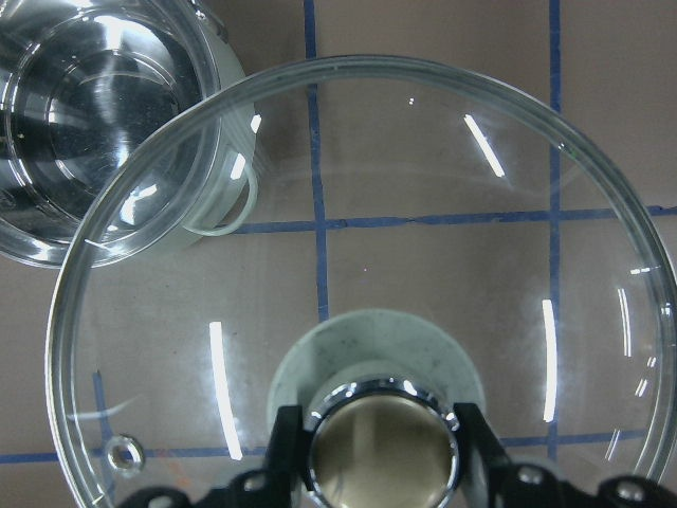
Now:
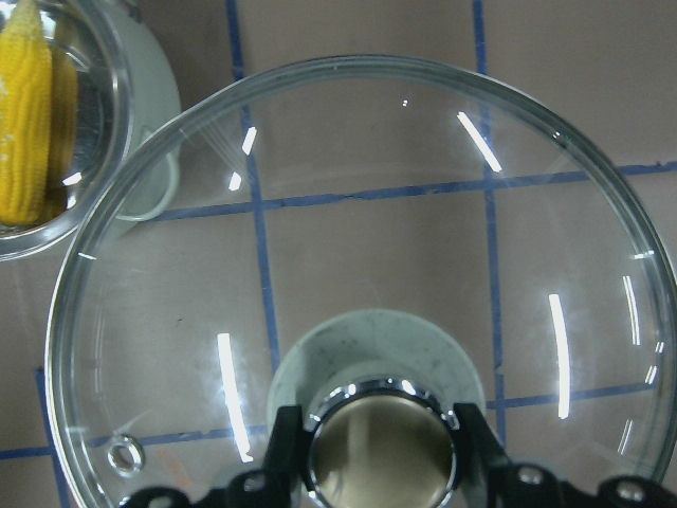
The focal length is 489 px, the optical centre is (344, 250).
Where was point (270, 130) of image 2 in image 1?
[338, 151]
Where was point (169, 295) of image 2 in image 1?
[227, 308]
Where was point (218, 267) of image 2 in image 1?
[277, 282]
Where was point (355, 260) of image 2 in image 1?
[414, 285]
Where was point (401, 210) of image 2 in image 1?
[464, 237]
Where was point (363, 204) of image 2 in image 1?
[425, 229]
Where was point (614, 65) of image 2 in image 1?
out of view
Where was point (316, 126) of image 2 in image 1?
[385, 149]
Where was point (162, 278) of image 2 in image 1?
[221, 290]
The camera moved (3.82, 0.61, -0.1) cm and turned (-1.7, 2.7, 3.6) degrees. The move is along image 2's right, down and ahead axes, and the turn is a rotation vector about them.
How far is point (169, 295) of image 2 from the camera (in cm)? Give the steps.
Same point in image 1: (227, 308)
Lens distortion: small
Without the rotation = (227, 308) rotated by (1.7, -2.7, -3.6) degrees = (206, 302)
Shift in x = 206 - 169 = 37 px
Pixels from centre = 206 - 344 = -138 px
Depth = (focal length * move right - pixels from centre * move ahead) / shift = (489 * 3.82 - (-138) * (-0.1)) / 37 = (1867.98 - 13.8) / 37 = 1854.18 / 37 = 50.1 cm
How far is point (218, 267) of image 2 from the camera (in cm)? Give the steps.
Same point in image 1: (277, 282)
Lens distortion: small
Without the rotation = (277, 282) rotated by (1.7, -2.7, -3.6) degrees = (255, 273)
Shift in x = 255 - 218 = 37 px
Pixels from centre = 255 - 344 = -89 px
Depth = (focal length * move right - pixels from centre * move ahead) / shift = (489 * 3.82 - (-89) * (-0.1)) / 37 = (1867.98 - 8.9) / 37 = 1859.08 / 37 = 50.2 cm
